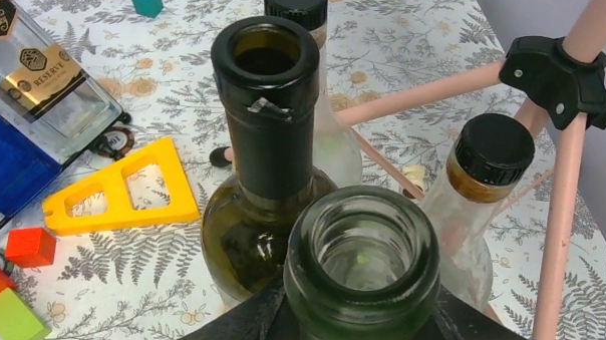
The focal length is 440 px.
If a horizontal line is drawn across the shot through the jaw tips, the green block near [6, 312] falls below it.
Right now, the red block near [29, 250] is 34 cm from the gripper tips.
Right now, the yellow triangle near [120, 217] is 32 cm from the gripper tips.
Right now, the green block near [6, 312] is 34 cm from the gripper tips.
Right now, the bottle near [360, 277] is 3 cm from the gripper tips.
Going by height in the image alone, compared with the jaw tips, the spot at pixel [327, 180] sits higher.
